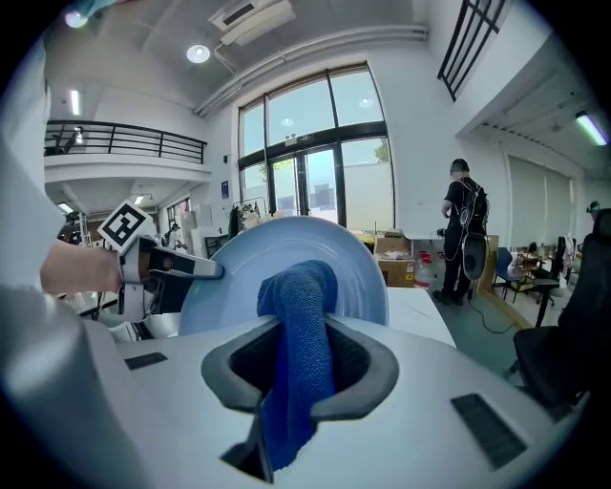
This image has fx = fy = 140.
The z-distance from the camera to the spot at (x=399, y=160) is 186.7 cm.
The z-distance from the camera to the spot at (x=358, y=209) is 255.2 cm.
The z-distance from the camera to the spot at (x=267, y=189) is 314.2 cm.
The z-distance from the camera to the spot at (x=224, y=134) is 308.7 cm.
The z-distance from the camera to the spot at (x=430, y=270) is 135.6 cm.
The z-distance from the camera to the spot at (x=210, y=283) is 19.6 cm.
